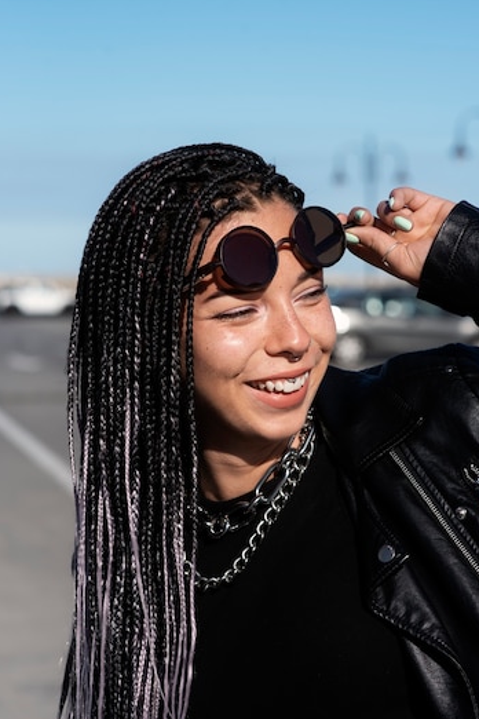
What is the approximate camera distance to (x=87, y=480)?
2.38 metres

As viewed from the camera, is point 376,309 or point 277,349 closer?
point 277,349

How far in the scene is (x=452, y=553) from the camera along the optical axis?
2110mm

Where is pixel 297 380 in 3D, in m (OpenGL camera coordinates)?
(0.09, -0.03, -2.24)

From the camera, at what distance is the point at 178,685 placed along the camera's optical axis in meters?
2.28

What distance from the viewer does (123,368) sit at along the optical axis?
2363mm

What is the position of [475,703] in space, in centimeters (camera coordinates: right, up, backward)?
(32, -47, -203)

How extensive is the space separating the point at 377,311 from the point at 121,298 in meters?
25.1

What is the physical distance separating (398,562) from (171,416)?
1.44 ft

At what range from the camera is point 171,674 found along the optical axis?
2.28m

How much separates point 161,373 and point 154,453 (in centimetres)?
13

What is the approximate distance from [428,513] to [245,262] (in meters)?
0.45

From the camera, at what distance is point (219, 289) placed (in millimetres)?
2256

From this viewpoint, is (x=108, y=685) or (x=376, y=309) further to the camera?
(x=376, y=309)

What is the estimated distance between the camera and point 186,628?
2.29 m

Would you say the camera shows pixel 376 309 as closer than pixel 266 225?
No

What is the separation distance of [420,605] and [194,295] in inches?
22.9

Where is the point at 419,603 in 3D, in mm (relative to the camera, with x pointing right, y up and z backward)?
(252, -342, -2093)

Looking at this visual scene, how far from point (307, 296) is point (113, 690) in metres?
0.68

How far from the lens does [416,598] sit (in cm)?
210

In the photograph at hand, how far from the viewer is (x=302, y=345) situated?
2.22 m
